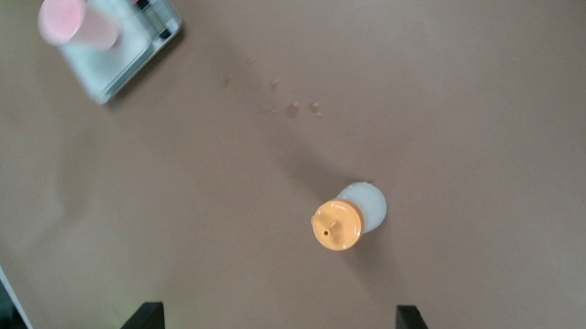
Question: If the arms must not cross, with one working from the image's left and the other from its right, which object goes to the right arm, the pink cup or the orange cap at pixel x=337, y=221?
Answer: The orange cap.

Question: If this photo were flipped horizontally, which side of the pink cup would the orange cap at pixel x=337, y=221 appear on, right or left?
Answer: Left.

